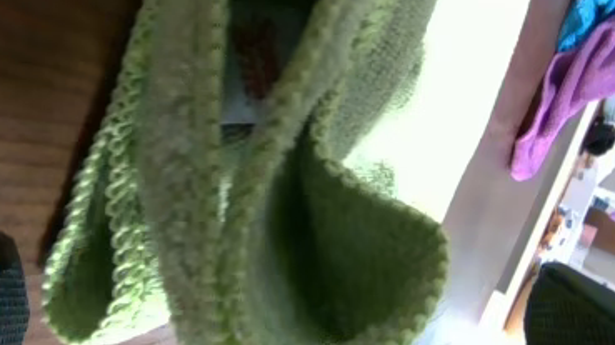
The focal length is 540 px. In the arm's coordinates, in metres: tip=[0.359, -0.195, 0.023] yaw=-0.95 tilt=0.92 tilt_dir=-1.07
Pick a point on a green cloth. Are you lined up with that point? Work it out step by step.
Green cloth: pixel (255, 234)
Going straight down, the gripper lands at: (124, 197)
Gap right in the picture ~ -0.009 m, after correcting for the viewing angle (in raw pixels, the point is right of the landing spot)
Gap up in the picture ~ 0.025 m, after correcting for the viewing angle (in raw pixels, the point is below the landing spot)
Picture right, in the arm's axes = (cos(yaw), sin(yaw)) = (cos(-0.95), sin(-0.95)) = (0.582, -0.813)
Picture up, in the arm's axes = (-sin(yaw), cos(yaw)) = (0.813, 0.582)
Move = gap right * picture right + gap up * picture up = -0.009 * (0.582, -0.813) + 0.025 * (0.813, 0.582) = (0.015, 0.022) m
New position = tip + move = (0.359, -0.195) + (0.015, 0.022) = (0.374, -0.173) m
Length of the move = sqrt(0.015**2 + 0.022**2) = 0.027 m
Lined up (within 0.02 m)? 0.027 >= 0.02, so no
